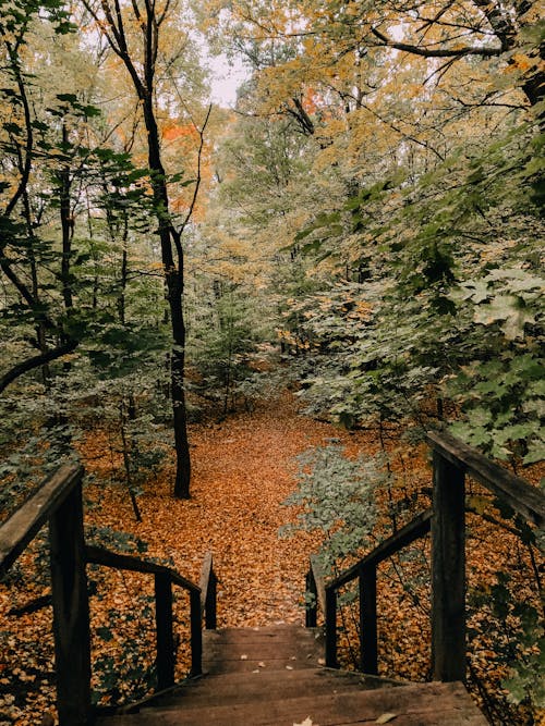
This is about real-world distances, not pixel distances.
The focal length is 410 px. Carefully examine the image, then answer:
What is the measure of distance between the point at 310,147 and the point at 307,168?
3.97ft

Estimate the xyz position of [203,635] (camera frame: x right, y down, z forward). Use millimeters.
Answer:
(-800, 3151, 4727)

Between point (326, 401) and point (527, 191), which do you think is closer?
point (527, 191)

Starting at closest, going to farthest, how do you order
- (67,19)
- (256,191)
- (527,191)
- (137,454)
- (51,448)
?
(527,191) < (67,19) < (51,448) < (137,454) < (256,191)

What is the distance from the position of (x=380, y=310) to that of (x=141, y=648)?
4779 mm

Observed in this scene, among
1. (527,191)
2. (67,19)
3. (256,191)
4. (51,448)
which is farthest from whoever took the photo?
(256,191)

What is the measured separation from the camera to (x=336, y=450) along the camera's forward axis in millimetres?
6250

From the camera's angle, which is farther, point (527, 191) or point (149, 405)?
point (149, 405)

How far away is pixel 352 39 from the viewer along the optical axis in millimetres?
3711

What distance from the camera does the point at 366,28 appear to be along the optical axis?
3.75 m

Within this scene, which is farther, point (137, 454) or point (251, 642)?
point (137, 454)

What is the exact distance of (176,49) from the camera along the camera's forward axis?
382 inches

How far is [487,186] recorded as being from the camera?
2207 millimetres

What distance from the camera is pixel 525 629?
5.49ft

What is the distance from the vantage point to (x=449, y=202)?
223 centimetres

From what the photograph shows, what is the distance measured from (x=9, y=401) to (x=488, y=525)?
332 inches

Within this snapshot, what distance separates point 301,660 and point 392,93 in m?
6.66

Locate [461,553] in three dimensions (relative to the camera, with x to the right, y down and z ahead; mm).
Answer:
(821, 828, 1774)

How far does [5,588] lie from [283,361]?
16811 mm

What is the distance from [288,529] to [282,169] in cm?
1550

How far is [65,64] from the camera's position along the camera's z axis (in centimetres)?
870

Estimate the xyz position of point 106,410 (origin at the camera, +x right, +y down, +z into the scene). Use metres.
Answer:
(-3.54, 1.02, 8.70)

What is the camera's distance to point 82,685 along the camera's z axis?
63.1 inches
